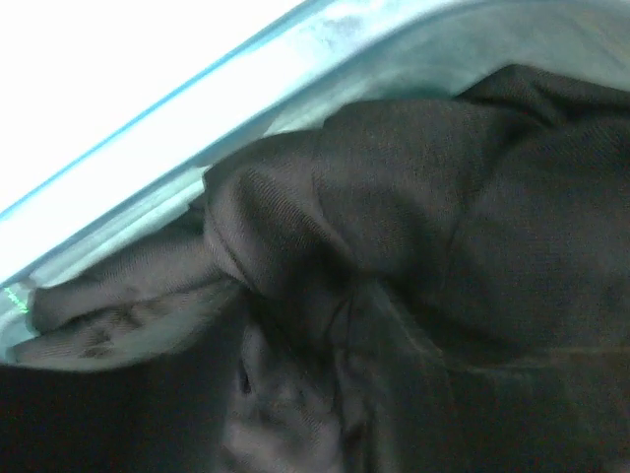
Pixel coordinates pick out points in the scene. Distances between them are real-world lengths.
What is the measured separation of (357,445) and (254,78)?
15.3 centimetres

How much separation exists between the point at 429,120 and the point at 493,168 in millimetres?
25

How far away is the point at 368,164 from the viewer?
0.13 metres

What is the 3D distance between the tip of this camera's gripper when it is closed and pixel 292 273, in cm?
1.3

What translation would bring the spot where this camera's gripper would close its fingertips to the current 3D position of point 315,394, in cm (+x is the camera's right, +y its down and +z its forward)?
(0.2, 4.5, 0.4)

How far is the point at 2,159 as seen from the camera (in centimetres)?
16.3

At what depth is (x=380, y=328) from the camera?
10.9 centimetres

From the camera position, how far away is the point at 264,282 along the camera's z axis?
138mm

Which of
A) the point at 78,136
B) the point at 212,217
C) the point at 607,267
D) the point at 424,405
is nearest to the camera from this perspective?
the point at 424,405

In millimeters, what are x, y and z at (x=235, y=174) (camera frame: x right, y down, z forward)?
(-30, -21, 134)

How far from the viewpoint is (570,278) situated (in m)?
0.11

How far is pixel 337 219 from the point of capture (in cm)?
13.2

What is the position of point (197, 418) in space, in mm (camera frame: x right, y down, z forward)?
(-27, 40, 83)

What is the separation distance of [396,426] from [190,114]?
0.14 meters

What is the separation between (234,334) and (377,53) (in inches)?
4.61

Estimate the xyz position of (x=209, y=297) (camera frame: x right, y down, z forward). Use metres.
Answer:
(-0.034, 0.019, 0.117)

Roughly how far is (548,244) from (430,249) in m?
0.03

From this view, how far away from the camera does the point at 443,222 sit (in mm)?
124

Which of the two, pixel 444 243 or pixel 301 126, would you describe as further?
pixel 301 126

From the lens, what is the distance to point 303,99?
15.7 centimetres

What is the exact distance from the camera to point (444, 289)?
0.13m

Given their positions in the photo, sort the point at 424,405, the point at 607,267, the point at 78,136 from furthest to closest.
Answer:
the point at 78,136
the point at 607,267
the point at 424,405

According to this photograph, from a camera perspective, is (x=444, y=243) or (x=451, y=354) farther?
(x=444, y=243)

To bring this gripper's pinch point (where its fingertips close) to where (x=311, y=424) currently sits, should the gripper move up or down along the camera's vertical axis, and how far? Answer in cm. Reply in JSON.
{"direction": "down", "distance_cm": 5.7}

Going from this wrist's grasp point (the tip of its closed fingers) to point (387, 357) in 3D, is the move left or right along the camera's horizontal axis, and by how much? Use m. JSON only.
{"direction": "right", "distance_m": 0.022}

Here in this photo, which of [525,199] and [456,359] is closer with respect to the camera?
[456,359]

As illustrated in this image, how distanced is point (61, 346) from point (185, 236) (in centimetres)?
7.4
